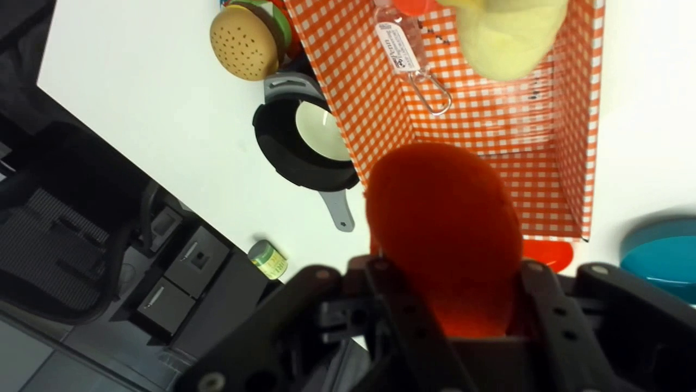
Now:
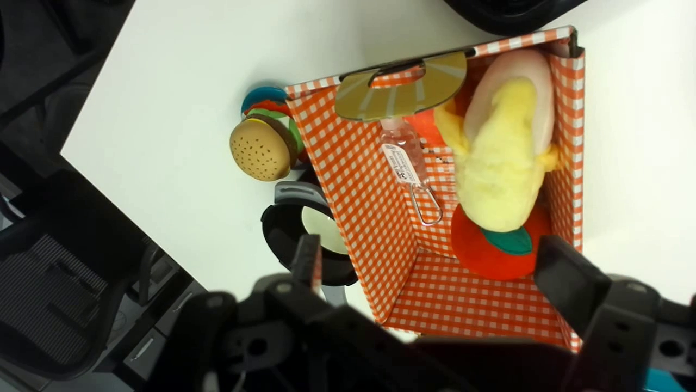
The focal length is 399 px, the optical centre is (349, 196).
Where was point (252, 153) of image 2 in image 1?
[235, 45]
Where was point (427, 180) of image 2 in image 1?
[427, 66]
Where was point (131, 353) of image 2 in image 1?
[143, 301]
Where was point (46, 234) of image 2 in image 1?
[40, 188]
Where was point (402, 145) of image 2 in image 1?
[399, 22]
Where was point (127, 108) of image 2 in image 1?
[97, 20]
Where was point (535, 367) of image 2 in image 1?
on the gripper
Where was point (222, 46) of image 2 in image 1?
out of view
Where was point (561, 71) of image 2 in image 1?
out of view
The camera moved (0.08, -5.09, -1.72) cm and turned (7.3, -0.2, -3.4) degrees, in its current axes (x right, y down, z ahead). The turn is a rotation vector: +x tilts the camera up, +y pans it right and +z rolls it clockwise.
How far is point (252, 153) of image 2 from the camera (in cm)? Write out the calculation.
In image 1: (235, 45)
Lens distortion: small
With the camera's turn undone = (235, 45) rotated by (-7.3, 0.2, 3.4) degrees = (248, 95)
Parallax in y = 95 - 153 = -58 px
Pixels from centre = 95 - 196 = -101 px
Depth = (focal length × move down - pixels from centre × move ahead) / parallax = (399 × (-5.09) - (-101) × (-1.72)) / (-58) = (-2030.91 - 173.72) / (-58) = -2204.63 / (-58) = 38.0 cm
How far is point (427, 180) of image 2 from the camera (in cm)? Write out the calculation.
In image 1: (427, 66)
Lens distortion: small
With the camera's turn undone = (427, 66) rotated by (-7.3, 0.2, 3.4) degrees = (432, 125)
Parallax in y = 125 - 180 = -55 px
Pixels from centre = 125 - 196 = -71 px
Depth = (focal length × move down - pixels from centre × move ahead) / parallax = (399 × (-5.09) - (-71) × (-1.72)) / (-55) = (-2030.91 - 122.12) / (-55) = -2153.03 / (-55) = 39.1 cm
